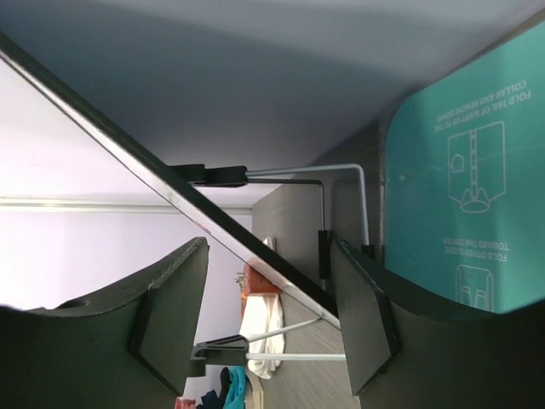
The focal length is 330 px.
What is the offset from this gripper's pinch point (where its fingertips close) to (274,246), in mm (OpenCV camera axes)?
(4, 62, 483)

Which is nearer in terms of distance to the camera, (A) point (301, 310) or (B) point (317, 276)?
(B) point (317, 276)

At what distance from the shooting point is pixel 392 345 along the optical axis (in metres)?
0.072

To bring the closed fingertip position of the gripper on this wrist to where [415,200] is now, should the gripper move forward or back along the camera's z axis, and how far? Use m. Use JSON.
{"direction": "forward", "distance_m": 0.067}

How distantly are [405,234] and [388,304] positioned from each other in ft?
0.528

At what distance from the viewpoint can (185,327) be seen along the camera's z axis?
111 mm

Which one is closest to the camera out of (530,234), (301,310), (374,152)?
(530,234)

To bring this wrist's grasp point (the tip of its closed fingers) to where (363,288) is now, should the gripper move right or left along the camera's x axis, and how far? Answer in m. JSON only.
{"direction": "right", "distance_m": 0.028}

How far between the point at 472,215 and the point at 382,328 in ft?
0.396

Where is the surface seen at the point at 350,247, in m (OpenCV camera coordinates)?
(0.030, 0.017, 0.129)

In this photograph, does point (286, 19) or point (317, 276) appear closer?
point (286, 19)

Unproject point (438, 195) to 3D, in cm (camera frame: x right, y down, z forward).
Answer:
(9.6, -0.5, 19.5)

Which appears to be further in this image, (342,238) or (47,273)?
(47,273)

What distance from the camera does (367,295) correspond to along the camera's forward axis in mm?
90

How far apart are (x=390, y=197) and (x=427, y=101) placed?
0.071 metres

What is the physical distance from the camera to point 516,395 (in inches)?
1.61

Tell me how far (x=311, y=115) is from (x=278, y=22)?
0.393ft

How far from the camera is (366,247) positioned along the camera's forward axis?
0.885ft

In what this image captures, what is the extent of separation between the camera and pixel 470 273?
0.553 feet

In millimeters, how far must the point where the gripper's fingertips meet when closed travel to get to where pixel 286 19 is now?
107

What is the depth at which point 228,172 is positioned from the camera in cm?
32.0

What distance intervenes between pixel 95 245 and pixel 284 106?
0.790 m

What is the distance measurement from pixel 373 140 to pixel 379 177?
3.4cm

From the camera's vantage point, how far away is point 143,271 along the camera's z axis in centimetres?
10.0

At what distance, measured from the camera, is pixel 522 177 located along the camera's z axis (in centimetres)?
14.3

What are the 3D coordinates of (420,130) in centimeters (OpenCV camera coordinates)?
(9.4, -4.7, 21.2)

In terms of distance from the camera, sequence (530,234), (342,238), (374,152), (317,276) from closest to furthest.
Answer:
(530,234), (374,152), (342,238), (317,276)
